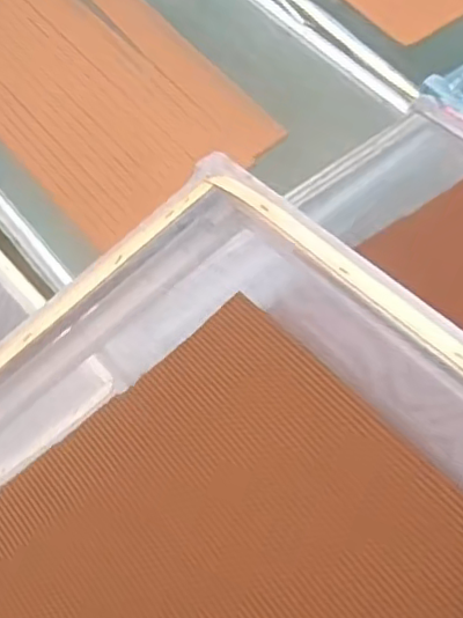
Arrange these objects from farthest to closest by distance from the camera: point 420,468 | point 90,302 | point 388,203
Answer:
point 388,203 > point 90,302 > point 420,468

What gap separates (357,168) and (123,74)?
496 millimetres

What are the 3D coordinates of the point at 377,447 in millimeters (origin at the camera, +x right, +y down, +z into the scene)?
(122, 118, 577)

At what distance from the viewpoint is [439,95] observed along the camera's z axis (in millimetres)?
1184

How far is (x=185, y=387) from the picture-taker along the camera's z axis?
621 millimetres

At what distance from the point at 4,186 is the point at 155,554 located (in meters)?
0.780

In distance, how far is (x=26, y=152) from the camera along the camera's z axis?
1205 mm

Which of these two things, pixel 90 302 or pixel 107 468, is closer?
pixel 107 468

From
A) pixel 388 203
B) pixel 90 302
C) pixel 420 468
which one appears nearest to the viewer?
pixel 420 468

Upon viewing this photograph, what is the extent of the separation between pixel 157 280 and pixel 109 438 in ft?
0.663

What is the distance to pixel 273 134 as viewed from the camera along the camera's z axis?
123.8cm

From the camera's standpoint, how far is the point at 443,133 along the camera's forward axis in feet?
3.825

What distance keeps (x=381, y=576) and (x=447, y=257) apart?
65.6cm

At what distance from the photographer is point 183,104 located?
1299mm

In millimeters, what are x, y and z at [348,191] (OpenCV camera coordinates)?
(177, -174, 1120)

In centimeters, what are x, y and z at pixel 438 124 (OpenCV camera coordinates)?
(31.8, -27.9, 116.5)

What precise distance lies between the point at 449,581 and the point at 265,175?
92.3 centimetres

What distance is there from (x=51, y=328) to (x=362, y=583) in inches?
15.18

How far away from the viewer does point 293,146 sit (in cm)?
129.1

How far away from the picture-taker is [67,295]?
0.692m

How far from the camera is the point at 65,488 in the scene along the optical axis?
1.956 ft

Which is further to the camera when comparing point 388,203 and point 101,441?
point 388,203

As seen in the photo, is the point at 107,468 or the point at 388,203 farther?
the point at 388,203
